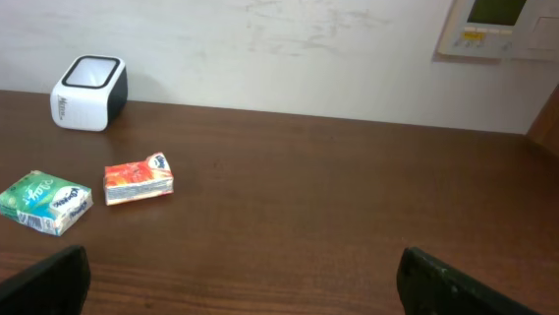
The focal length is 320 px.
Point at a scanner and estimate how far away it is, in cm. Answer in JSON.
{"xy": [87, 94], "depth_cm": 48.4}
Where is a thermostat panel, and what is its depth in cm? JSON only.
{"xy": [498, 14], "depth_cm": 52.6}
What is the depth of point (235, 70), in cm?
60.1
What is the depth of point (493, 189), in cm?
45.3
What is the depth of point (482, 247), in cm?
34.8
